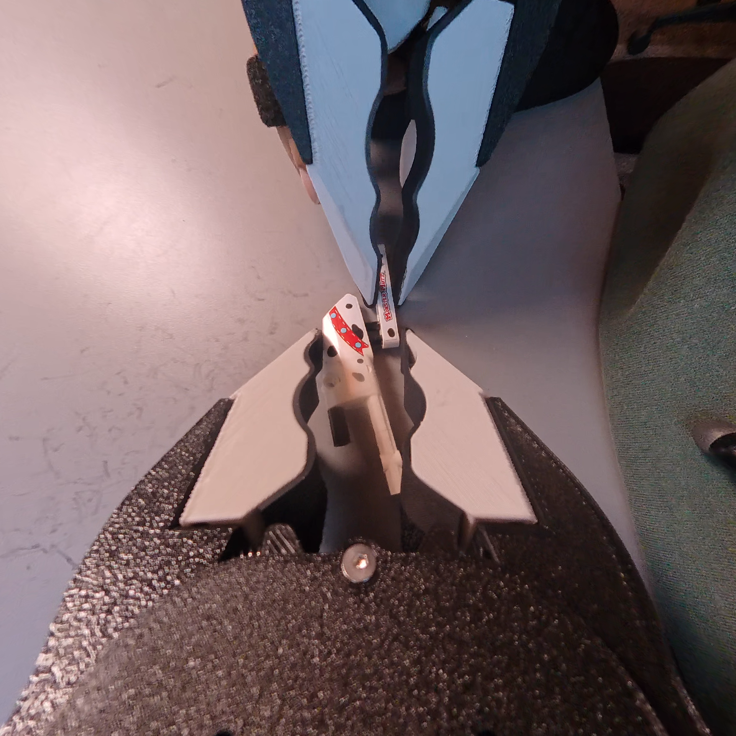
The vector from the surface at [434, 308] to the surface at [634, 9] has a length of 1906 millimeters.
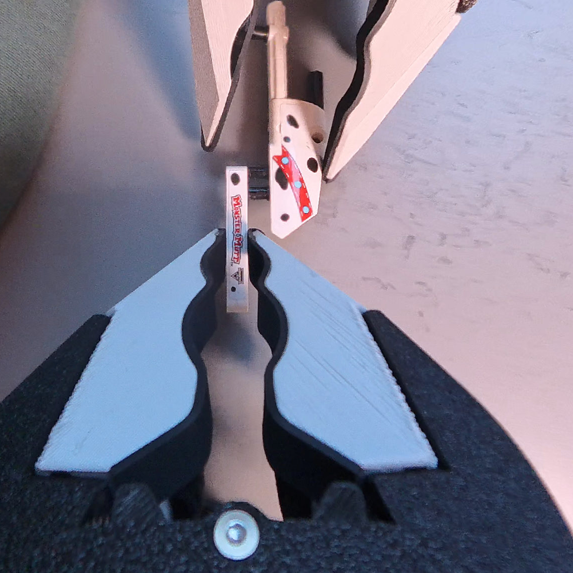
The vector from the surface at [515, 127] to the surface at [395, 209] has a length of 64 millimeters.
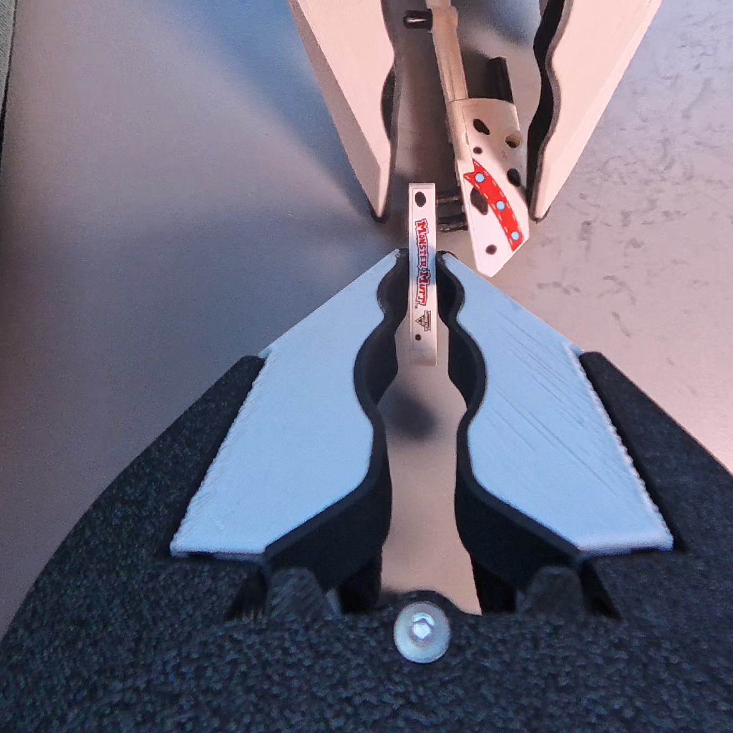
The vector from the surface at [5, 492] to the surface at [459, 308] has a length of 151 millimeters.
